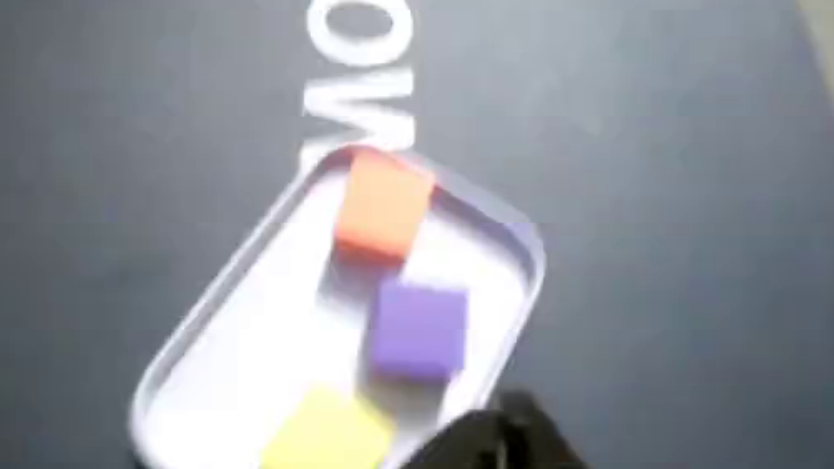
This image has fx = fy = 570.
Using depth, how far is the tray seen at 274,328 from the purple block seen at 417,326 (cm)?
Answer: About 4.2 centimetres.
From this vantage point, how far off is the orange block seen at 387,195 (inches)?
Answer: About 6.4 inches.
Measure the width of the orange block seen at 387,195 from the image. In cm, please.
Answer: About 2.2 centimetres.
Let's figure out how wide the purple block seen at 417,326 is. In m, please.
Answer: About 0.025 metres.
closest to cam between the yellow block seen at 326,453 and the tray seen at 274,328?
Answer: The yellow block.
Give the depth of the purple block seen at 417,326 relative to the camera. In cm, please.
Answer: About 15.0 centimetres.
